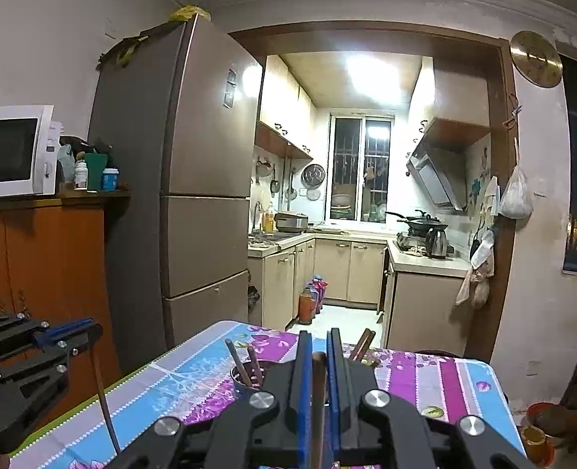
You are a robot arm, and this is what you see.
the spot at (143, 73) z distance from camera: 99.9 cm.
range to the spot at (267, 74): 207.0 cm.
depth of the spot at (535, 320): 117.4 cm.
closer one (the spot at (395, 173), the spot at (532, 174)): The spot at (532, 174).
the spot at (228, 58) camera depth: 111.5 cm.
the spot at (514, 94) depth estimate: 113.7 cm.
